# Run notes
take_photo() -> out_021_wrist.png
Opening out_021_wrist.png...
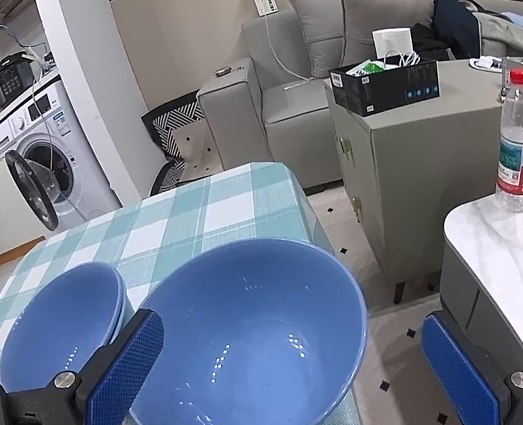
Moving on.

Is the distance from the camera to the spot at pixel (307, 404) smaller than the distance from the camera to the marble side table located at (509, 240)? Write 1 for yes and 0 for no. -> 1
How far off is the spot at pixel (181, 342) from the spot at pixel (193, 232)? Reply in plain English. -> In the real scene, the spot at pixel (193, 232) and the spot at pixel (181, 342) are separated by 240 millimeters, point to point.
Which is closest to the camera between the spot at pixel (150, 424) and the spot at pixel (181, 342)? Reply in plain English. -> Of the two, the spot at pixel (150, 424) and the spot at pixel (181, 342), the one nearest the camera is the spot at pixel (150, 424).
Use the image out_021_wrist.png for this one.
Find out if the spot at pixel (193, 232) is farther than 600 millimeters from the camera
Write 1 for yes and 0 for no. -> 0
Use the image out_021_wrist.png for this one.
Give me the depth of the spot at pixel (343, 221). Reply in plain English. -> The z-distance from the camera to the spot at pixel (343, 221) is 1065 millimeters.
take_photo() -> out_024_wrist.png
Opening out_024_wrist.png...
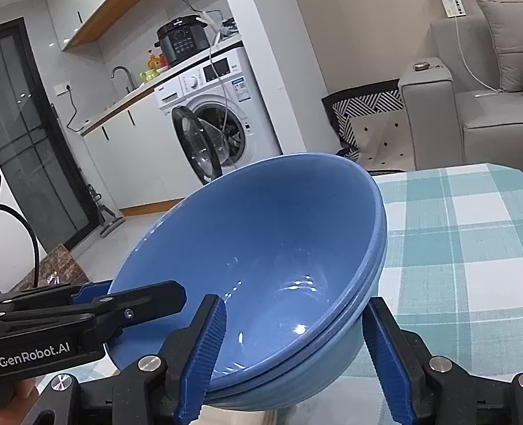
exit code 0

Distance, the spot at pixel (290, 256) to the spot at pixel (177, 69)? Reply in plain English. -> The straight-line distance between the spot at pixel (290, 256) and the spot at pixel (177, 69) is 1669 millimeters.
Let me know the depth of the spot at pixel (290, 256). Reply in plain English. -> From the lens, the spot at pixel (290, 256) is about 219 millimeters away.
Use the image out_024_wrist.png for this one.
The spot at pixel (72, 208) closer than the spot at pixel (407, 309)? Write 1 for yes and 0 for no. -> 0
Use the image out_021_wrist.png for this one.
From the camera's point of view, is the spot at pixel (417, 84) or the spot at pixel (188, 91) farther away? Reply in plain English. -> Of the spot at pixel (188, 91) and the spot at pixel (417, 84), the one farther from the camera is the spot at pixel (188, 91).
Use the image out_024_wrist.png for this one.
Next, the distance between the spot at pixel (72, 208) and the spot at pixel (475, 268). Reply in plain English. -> The distance separating the spot at pixel (72, 208) and the spot at pixel (475, 268) is roughly 2786 millimeters.
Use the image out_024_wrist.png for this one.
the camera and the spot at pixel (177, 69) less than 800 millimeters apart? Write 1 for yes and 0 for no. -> 0
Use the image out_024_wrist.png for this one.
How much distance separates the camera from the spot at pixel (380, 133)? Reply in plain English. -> The depth of the spot at pixel (380, 133) is 1757 millimeters.
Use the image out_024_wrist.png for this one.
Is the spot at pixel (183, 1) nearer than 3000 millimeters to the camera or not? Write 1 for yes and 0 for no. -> 1
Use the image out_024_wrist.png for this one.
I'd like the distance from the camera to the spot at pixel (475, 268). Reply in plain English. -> Along the camera's viewing axis, the spot at pixel (475, 268) is 279 millimeters out.
